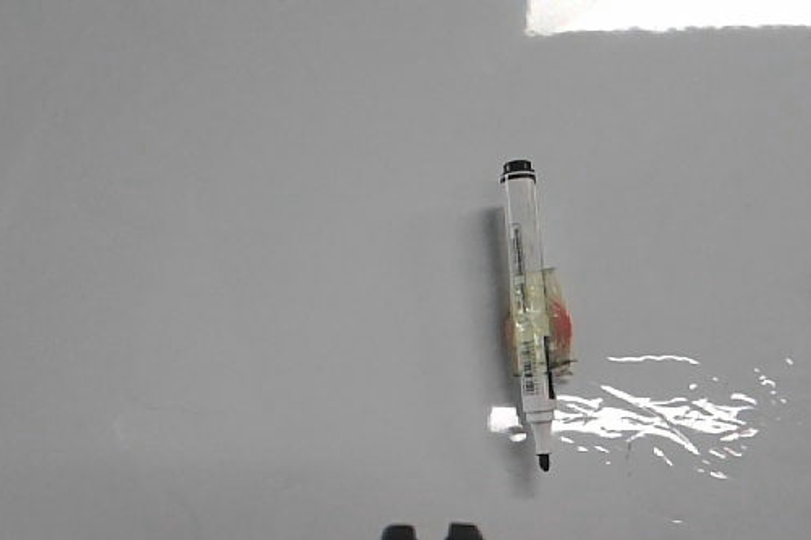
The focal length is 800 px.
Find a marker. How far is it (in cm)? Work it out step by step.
Pixel: (530, 306)
Endpoints: (519, 160), (540, 468)
Apparent span = sqrt((540 - 519)^2 + (468 - 160)^2) = 309 px
Real span: about 13.7 cm
Depth = focal length * real span / apparent span = 800 * 13.7 / 309 = 35.5 cm
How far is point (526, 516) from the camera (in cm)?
36.1
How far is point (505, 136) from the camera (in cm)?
38.4
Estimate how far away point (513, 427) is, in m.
0.37
